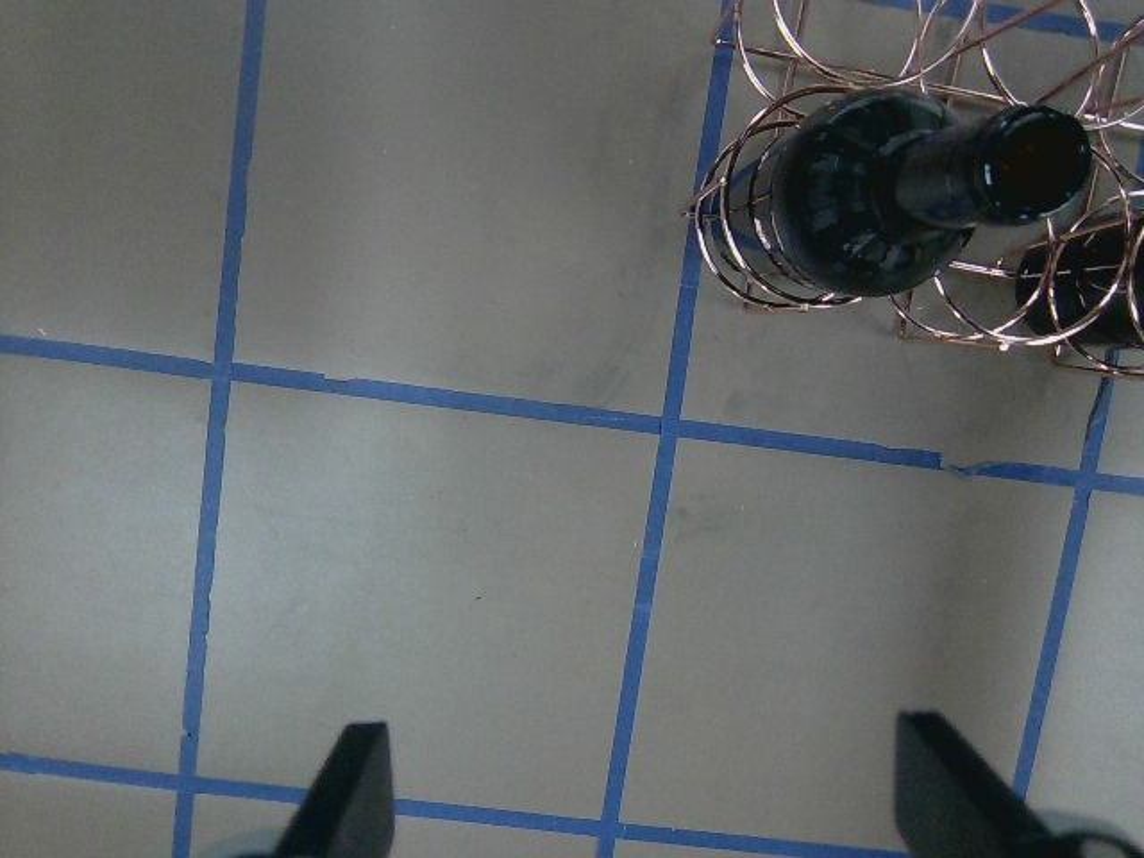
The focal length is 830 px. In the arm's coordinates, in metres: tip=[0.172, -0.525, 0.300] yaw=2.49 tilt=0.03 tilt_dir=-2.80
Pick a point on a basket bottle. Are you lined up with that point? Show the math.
Basket bottle: pixel (894, 186)
Spot straight below the gripper: (589, 500)
Offset right in the picture ≈ 0.089 m
Offset up in the picture ≈ 0.126 m
Picture right, in the arm's axes = (cos(yaw), sin(yaw)) = (cos(2.49), sin(2.49)) = (-0.795, 0.606)
Picture up, in the arm's axes = (-sin(yaw), cos(yaw)) = (-0.606, -0.795)
Move = offset right × picture right + offset up × picture up = 0.089 × (-0.795, 0.606) + 0.126 × (-0.606, -0.795) = (-0.147, -0.046) m
New position = tip + move = (0.172, -0.525) + (-0.147, -0.046) = (0.025, -0.571) m
Length of the move = √((-0.147)² + (-0.046)²) = 0.154 m
Lined up (within 0.02 m)? 0.154 ≥ 0.02, so no
